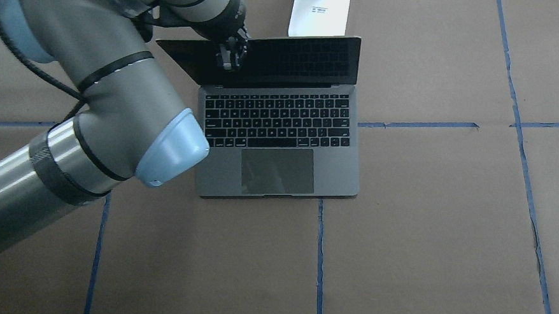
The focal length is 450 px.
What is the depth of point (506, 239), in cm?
81.9
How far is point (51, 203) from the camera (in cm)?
41.3
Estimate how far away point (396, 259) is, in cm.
80.2
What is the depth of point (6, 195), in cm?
40.3
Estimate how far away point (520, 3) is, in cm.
101.2
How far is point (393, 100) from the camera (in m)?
0.920
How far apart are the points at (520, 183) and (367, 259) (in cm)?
33.3
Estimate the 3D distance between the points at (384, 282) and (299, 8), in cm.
60.6
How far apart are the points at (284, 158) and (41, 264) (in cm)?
47.2
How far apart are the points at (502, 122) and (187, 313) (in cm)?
70.1
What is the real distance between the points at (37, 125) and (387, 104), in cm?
70.7
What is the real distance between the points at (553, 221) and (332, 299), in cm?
43.5
